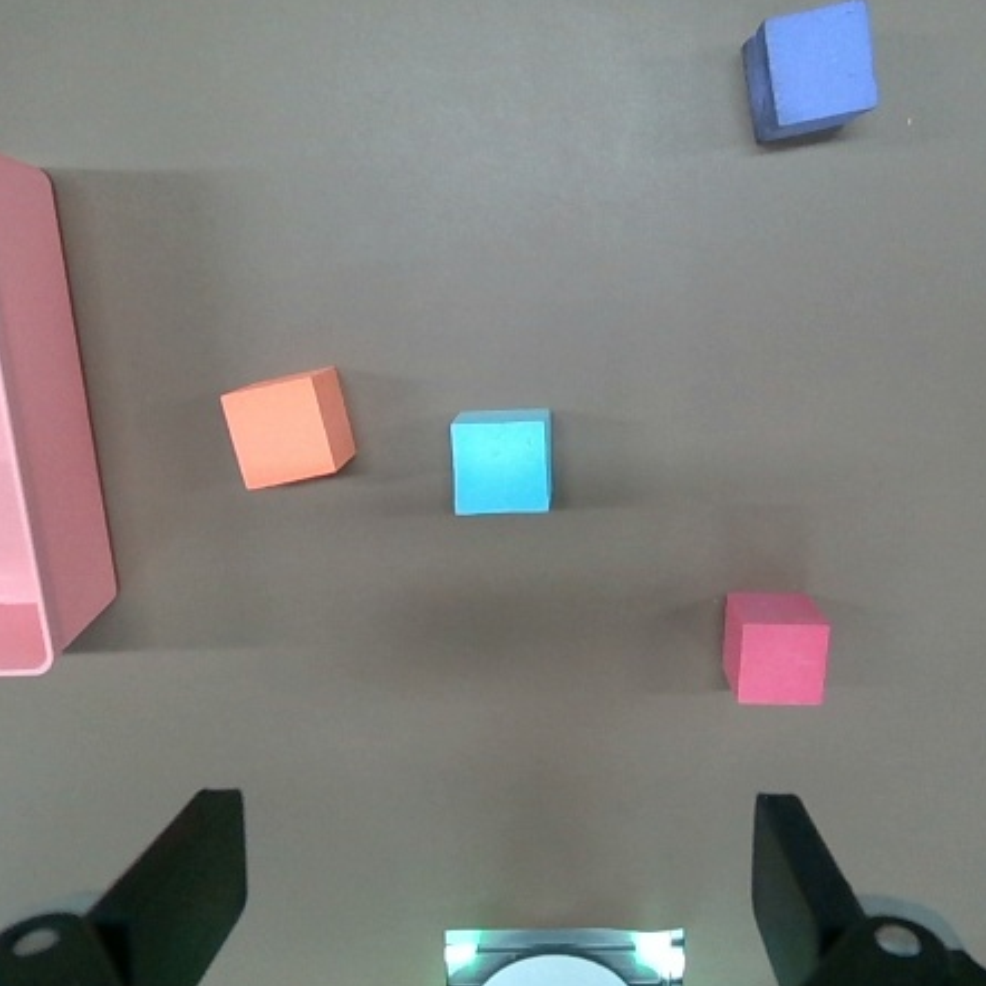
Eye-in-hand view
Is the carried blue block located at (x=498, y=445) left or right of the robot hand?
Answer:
Confirmed: left.
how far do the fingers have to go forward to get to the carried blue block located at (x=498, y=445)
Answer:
Looks like 38 cm.
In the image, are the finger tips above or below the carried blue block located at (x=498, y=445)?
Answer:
In the image, the finger tips are below the carried blue block located at (x=498, y=445).
